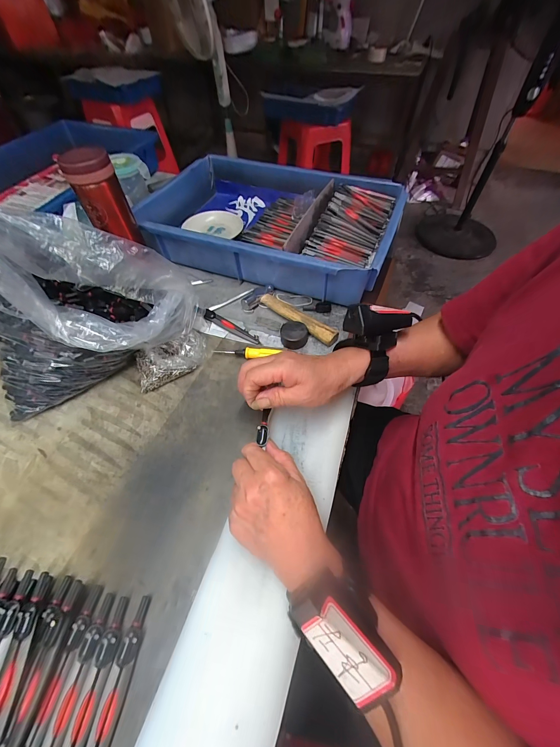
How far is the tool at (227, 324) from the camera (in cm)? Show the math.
Edge pixels: (203, 312), (259, 341)
True size across the view ≈ 9.6 cm
Apparent size = √((259 - 203)² + (341 - 312)²) = 63 px
Focal length ≈ 300 px
Distance = focal length × true size / apparent size = 300 × 9.6 / 63 = 45.7 cm
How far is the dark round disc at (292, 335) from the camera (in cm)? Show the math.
Edge pixels: (294, 321), (294, 350)
True size across the view ≈ 4.2 cm
Apparent size = 350 - 321 = 29 px
Distance = focal length × true size / apparent size = 300 × 4.2 / 29 = 43.4 cm
